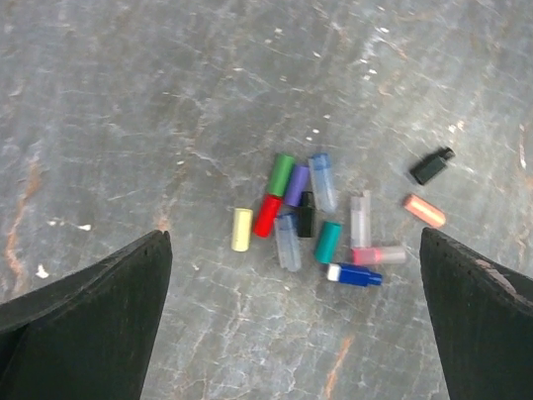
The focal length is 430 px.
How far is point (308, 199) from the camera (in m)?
0.316
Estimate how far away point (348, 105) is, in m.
0.318
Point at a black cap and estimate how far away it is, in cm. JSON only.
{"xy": [430, 165], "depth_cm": 31.6}
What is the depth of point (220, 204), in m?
0.319
